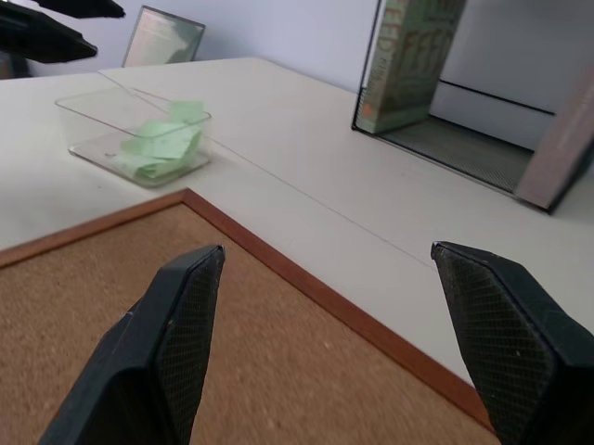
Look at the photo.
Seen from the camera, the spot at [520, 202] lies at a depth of 42.9 cm.
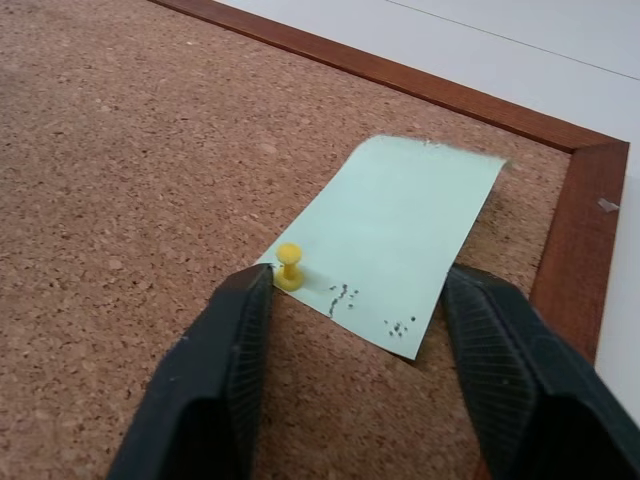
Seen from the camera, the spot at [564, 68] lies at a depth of 21.1 cm.
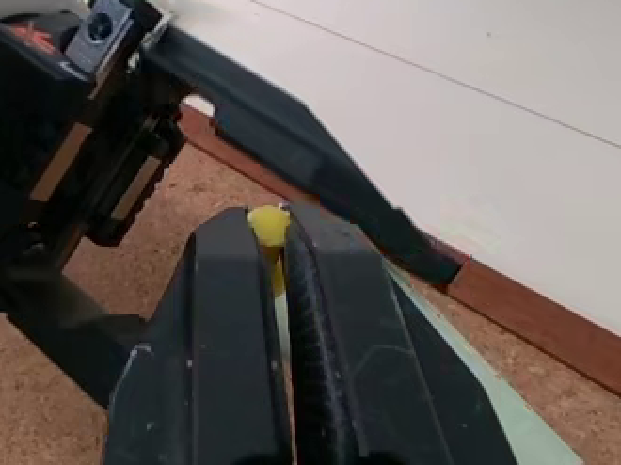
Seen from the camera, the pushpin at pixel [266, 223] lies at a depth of 9.3 cm.
